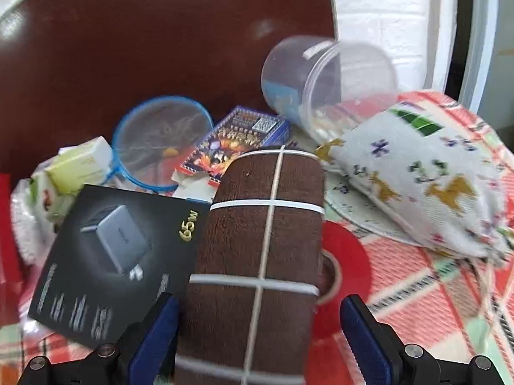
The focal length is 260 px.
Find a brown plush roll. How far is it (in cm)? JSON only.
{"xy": [251, 295], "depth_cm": 10.5}
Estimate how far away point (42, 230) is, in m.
0.190
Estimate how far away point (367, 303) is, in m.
0.146
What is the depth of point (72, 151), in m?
0.191
